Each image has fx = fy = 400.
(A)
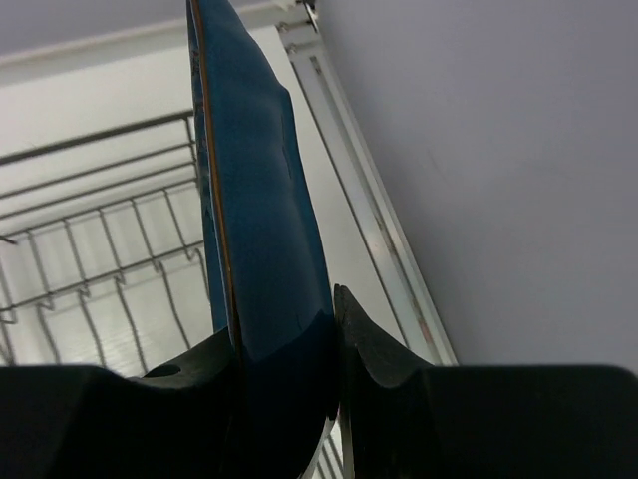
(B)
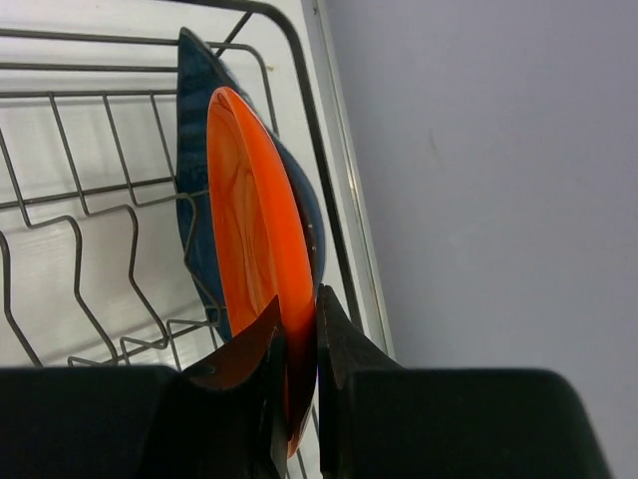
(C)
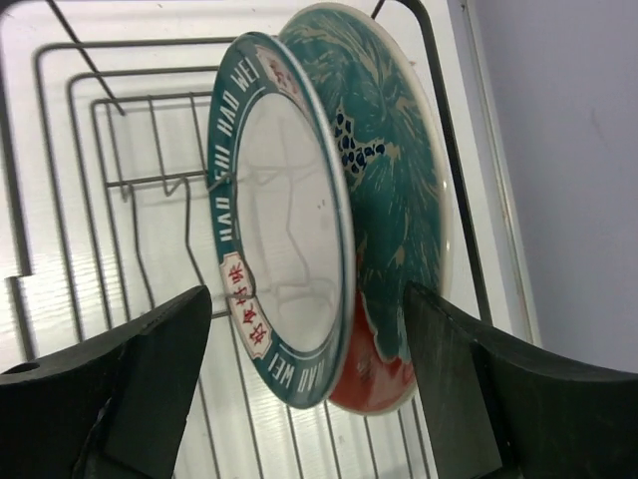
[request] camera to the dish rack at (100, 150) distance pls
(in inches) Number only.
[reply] 11.7
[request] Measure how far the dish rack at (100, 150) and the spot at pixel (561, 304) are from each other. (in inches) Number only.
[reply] 17.7
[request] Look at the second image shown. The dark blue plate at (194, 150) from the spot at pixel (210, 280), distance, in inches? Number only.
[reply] 3.6
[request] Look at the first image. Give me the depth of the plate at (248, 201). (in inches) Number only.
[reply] 3.9
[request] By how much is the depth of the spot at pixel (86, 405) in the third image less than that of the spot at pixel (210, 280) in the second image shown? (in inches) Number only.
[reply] 8.3
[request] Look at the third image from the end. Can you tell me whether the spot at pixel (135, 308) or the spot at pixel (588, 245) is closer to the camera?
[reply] spot at pixel (588, 245)
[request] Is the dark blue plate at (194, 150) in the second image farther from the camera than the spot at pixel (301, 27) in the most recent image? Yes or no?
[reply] Yes
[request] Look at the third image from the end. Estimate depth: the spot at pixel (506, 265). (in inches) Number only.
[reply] 12.8
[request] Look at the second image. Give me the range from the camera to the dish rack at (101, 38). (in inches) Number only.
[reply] 10.6
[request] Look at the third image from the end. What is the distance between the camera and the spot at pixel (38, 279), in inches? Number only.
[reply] 14.0
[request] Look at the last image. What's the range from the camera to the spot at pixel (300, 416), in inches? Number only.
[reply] 12.7
